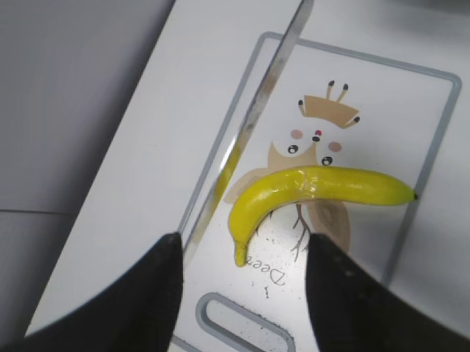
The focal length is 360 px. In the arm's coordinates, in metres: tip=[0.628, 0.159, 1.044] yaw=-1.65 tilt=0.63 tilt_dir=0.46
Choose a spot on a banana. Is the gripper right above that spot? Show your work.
Banana: pixel (304, 183)
Where the gripper would land: (332, 241)
Error right in the picture ≈ -0.021 m
Error up in the picture ≈ 0.055 m
Picture right, in the arm's axes = (cos(yaw), sin(yaw)) = (cos(-1.65), sin(-1.65)) = (-0.079, -0.997)
Picture up, in the arm's axes = (-sin(yaw), cos(yaw)) = (0.997, -0.079)
Move = error right × picture right + error up × picture up = -0.021 × (-0.079, -0.997) + 0.055 × (0.997, -0.079) = (0.056, 0.017) m
Target = tip + move = (0.628, 0.159) + (0.056, 0.017) = (0.684, 0.176) m
Distance to move = √(0.056² + 0.017²) = 0.059 m
Lined up (within 0.02 m)? 0.059 ≥ 0.02, so no
